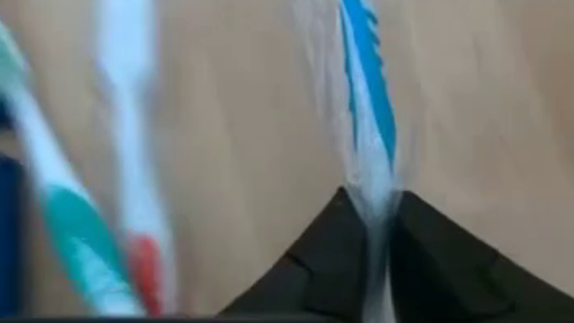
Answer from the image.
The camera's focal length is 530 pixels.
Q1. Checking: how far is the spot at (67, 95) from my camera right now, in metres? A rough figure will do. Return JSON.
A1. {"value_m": 0.16}

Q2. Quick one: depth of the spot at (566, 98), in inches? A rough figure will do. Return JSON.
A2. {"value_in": 6}

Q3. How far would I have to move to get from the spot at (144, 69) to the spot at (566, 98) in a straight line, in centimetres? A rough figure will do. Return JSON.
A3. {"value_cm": 13}

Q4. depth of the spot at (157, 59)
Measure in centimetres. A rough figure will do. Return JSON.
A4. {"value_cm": 16}

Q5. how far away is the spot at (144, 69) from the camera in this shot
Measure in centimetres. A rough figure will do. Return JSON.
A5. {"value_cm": 16}

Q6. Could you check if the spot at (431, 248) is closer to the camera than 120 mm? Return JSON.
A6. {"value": true}

